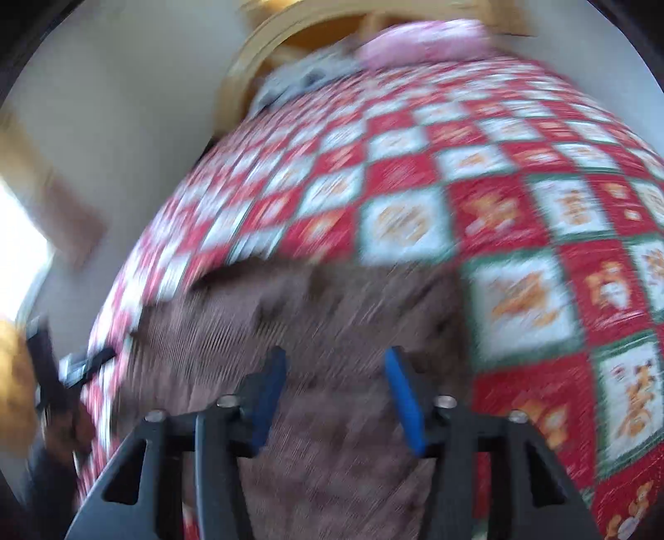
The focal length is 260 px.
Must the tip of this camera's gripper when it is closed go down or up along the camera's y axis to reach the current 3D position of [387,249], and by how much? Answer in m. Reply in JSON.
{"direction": "up", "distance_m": 0.069}

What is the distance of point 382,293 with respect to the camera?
0.19m

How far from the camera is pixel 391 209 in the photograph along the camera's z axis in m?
0.25

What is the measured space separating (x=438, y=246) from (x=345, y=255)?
0.09 metres

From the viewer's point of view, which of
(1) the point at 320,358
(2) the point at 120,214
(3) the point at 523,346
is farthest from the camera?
(2) the point at 120,214

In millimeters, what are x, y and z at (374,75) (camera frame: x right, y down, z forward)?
(152, -786, 705)

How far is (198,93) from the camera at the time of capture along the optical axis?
3.944 feet

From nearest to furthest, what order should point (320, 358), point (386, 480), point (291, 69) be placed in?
point (386, 480) → point (320, 358) → point (291, 69)

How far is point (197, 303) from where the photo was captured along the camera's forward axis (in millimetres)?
279

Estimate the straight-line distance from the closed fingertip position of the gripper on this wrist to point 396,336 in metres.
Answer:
0.05

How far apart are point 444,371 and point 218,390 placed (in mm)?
186

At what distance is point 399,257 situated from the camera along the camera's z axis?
0.703 feet

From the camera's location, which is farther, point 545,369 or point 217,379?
point 217,379

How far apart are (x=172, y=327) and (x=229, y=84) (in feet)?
5.35

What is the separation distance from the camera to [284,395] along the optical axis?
0.17 m

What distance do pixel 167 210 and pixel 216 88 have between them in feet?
3.85

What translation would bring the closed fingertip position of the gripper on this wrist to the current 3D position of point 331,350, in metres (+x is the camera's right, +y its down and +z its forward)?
(-0.003, 0.010, 0.052)

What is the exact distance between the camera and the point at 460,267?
18.7 cm

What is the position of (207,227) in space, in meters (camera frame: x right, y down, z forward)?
(-0.233, -0.109, 0.419)

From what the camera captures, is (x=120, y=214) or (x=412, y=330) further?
(x=120, y=214)

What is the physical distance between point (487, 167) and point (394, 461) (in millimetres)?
303

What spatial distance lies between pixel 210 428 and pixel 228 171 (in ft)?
2.36

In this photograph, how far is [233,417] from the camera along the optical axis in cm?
6.9

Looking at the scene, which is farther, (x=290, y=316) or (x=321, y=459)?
(x=290, y=316)

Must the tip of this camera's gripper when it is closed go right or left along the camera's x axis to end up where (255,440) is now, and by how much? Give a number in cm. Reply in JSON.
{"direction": "left", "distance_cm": 2.5}

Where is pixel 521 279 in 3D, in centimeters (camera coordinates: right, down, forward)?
(14.4, -0.5, 15.9)

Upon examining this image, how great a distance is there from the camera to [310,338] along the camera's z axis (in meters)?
0.20
